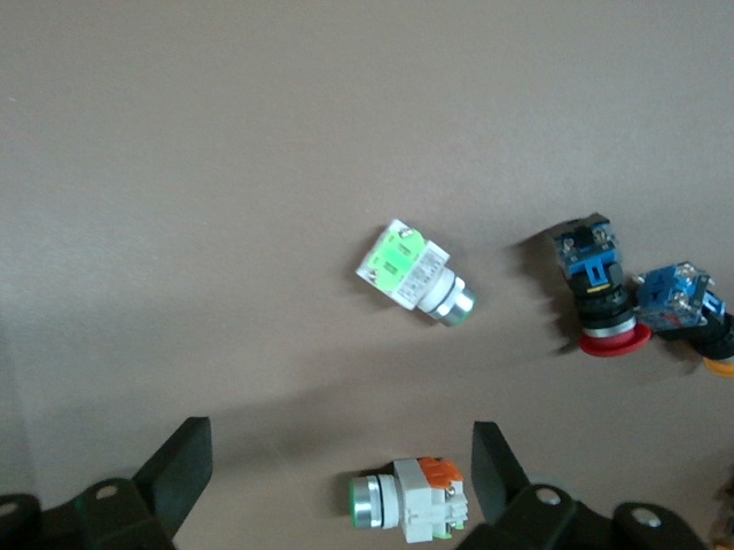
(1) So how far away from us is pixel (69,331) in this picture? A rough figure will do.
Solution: About 24 centimeters.
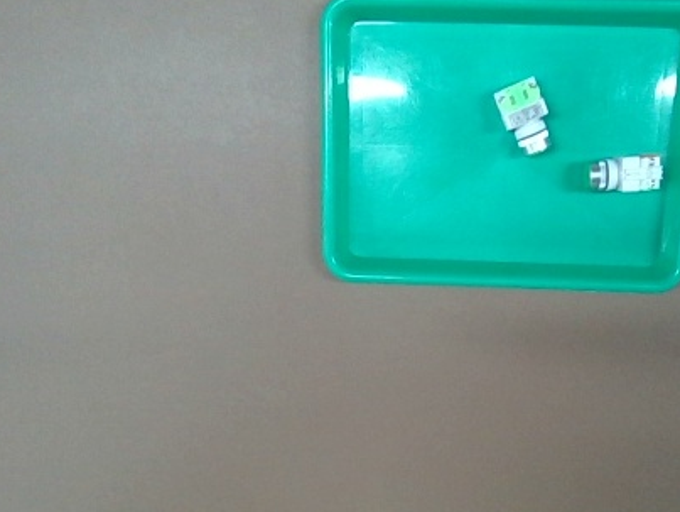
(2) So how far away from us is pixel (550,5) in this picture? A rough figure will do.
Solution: About 55 centimeters.
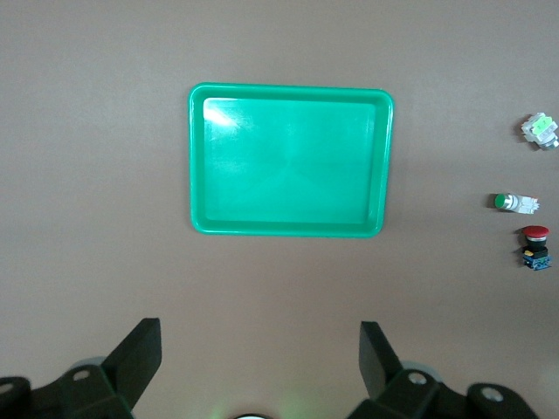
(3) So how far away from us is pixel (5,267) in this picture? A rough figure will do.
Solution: About 61 centimeters.
